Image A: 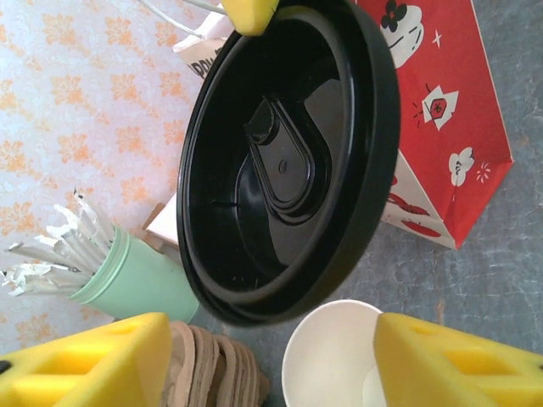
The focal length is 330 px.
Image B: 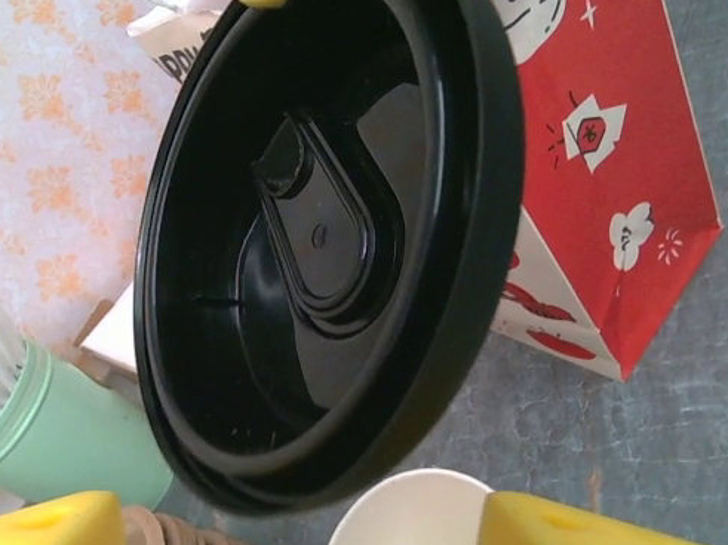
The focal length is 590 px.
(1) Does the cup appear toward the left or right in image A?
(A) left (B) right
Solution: A
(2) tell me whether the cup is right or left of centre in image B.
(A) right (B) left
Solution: B
